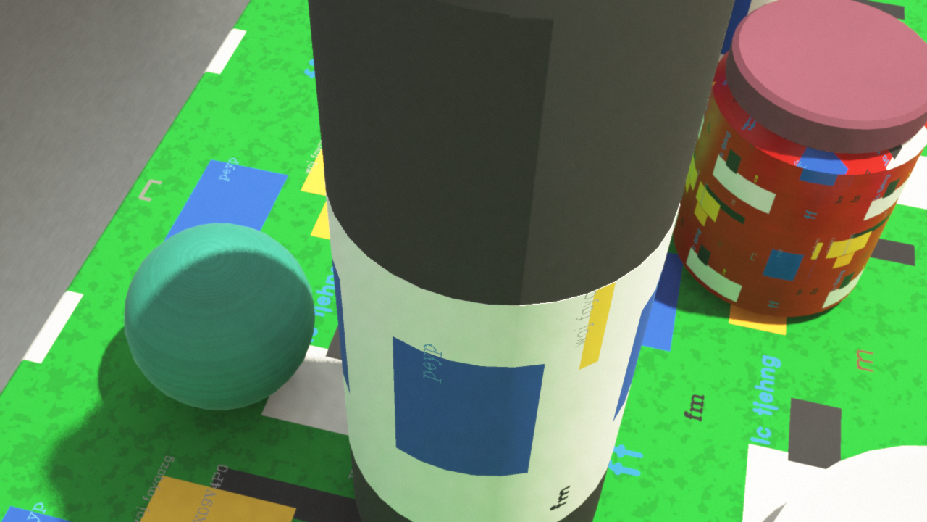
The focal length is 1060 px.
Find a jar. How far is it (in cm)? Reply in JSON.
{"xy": [802, 154], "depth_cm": 36.5}
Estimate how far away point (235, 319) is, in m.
0.350
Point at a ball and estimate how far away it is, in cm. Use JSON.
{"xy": [219, 316], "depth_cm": 34.9}
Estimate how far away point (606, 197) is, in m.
0.213
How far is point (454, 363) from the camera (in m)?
0.253
